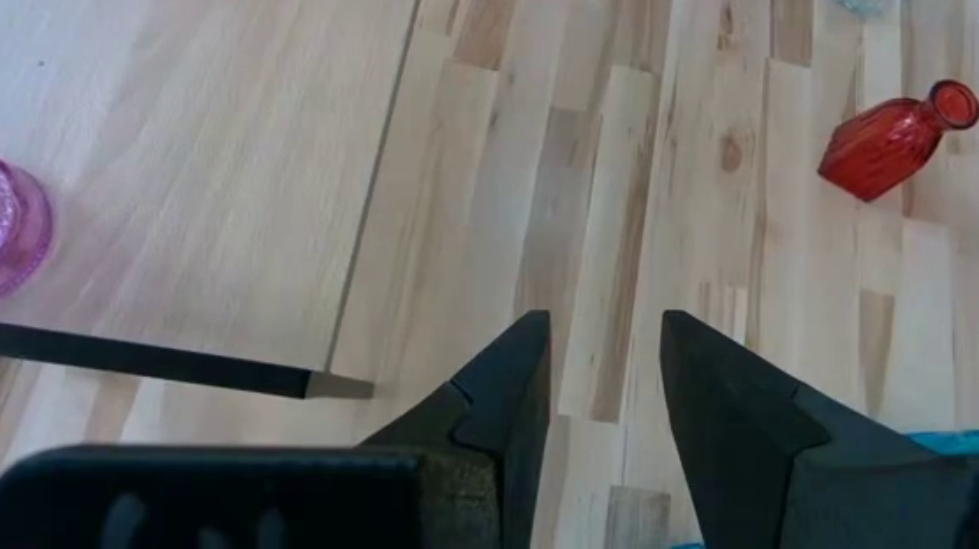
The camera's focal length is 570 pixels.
Would the ribbed pink vase at (23, 215) need a longer hook than the red vase at (884, 143) to pull it in to the camera? -> no
After a horizontal flip of the image, would the ribbed pink vase at (23, 215) sit on the left side of the red vase at (884, 143)? -> no
From the camera's view, to which side is the gripper displaced from the ribbed pink vase at (23, 215), right or left? -> right
A stop to keep the red vase at (884, 143) from being dragged toward the gripper should go on which side of the red vase at (884, 143), left or right, in the camera's view? -> left
If a depth map placed the ribbed pink vase at (23, 215) at the distance where the red vase at (884, 143) really is, would the mapped distance for the ribbed pink vase at (23, 215) be too low or too high? -> too high
